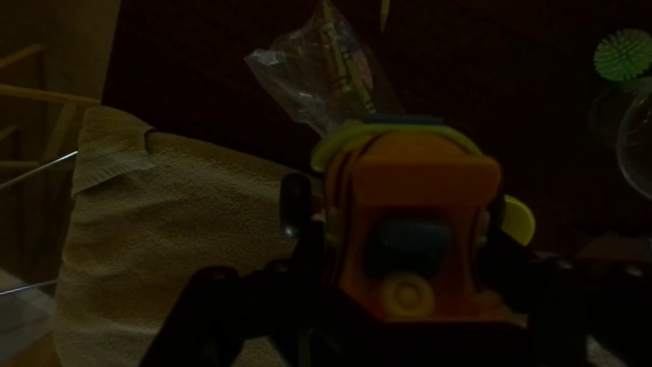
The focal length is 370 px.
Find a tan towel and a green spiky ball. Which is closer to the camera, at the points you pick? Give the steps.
Tan towel: at (163, 229), depth ≈ 48.2 cm
Green spiky ball: at (623, 54), depth ≈ 29.3 cm
Compare the depths: 29.3 < 48.2
Answer: green spiky ball
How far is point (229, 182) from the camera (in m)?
0.427
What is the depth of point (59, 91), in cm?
134.0
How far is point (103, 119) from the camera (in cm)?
43.1
